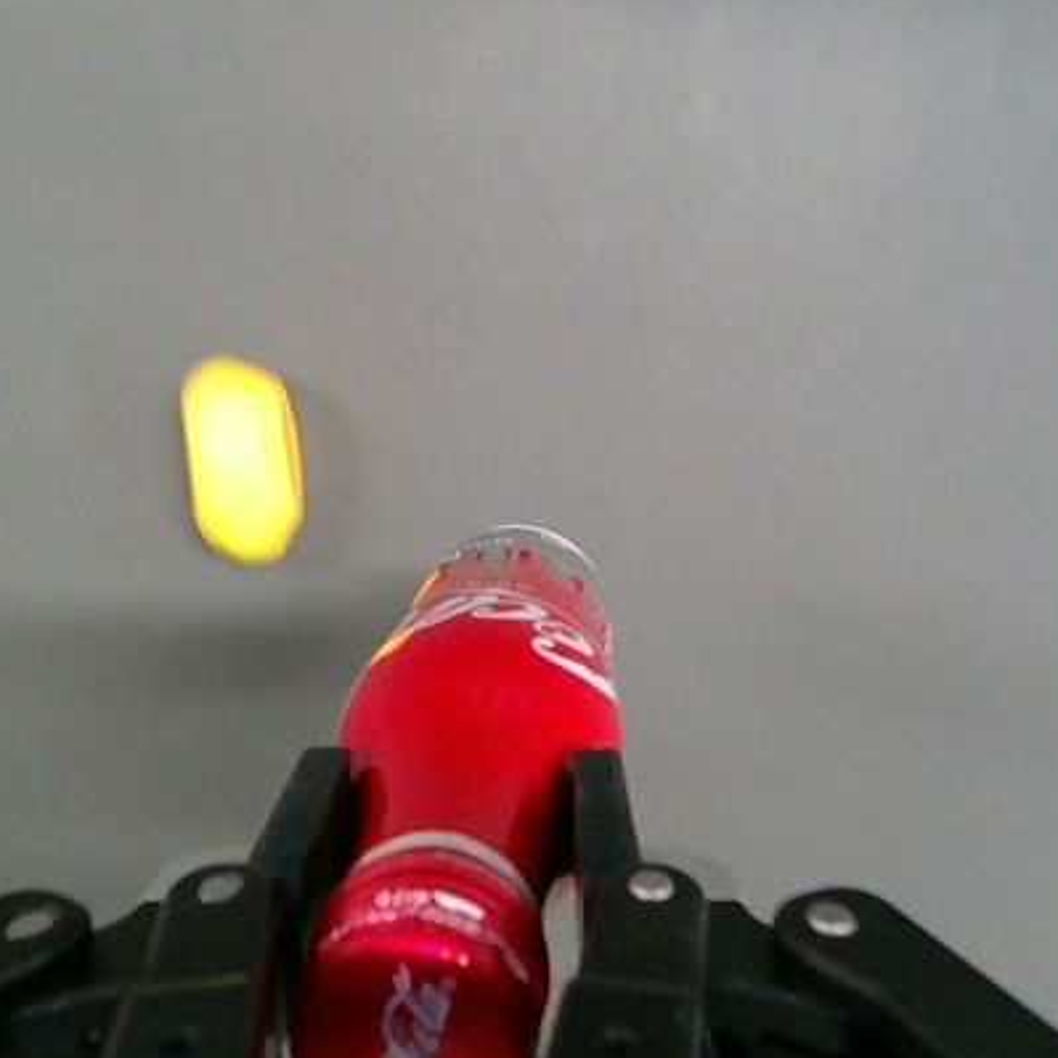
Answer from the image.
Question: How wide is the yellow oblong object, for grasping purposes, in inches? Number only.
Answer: 1.7

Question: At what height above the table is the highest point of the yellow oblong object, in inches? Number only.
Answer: 1.8

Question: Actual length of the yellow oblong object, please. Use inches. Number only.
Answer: 3.3

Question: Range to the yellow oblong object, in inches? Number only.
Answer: 16.0

